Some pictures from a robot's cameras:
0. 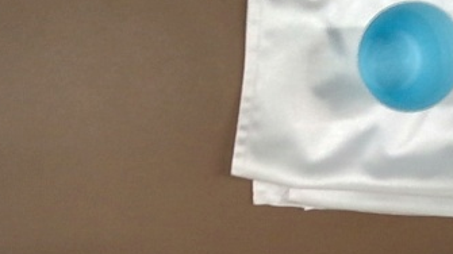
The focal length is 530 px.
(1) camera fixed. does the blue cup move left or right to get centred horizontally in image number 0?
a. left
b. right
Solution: a
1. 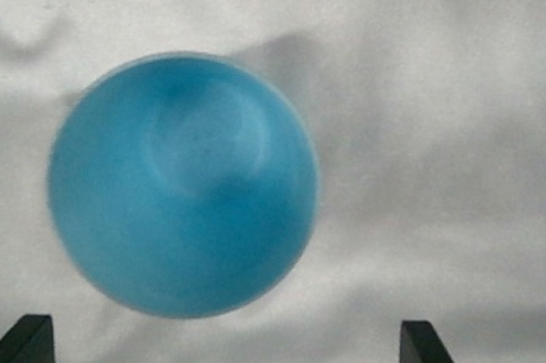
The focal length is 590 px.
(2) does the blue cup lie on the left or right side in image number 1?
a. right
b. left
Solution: b
